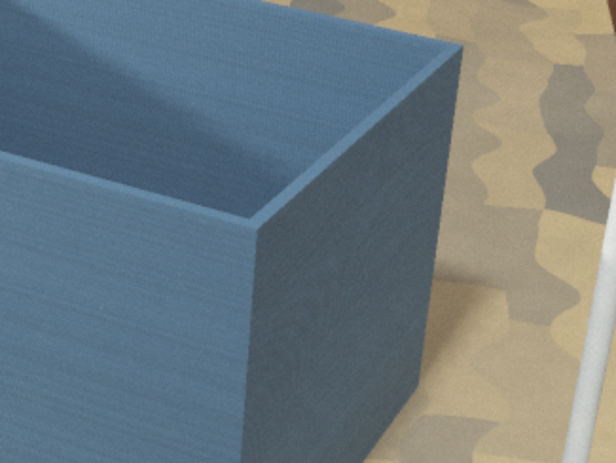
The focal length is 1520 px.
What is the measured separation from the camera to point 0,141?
975mm

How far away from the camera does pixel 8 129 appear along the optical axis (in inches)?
38.13

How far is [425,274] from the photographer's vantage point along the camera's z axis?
87.3 cm

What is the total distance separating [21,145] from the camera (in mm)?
969

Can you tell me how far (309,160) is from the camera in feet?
2.91

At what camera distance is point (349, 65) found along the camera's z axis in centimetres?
85.1
